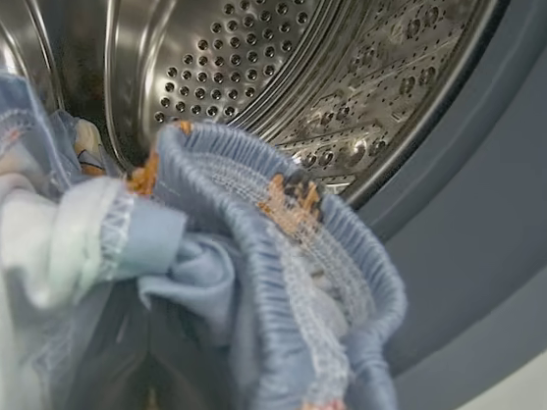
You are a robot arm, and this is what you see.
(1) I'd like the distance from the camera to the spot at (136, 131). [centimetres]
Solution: 43.0 cm.
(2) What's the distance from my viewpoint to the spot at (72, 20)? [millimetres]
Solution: 384 mm.
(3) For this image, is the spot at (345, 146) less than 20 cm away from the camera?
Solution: No.
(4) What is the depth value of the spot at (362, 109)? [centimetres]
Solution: 39.5 cm.
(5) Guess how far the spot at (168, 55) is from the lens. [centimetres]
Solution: 42.5 cm.
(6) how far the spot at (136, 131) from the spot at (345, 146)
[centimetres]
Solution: 18.4 cm.
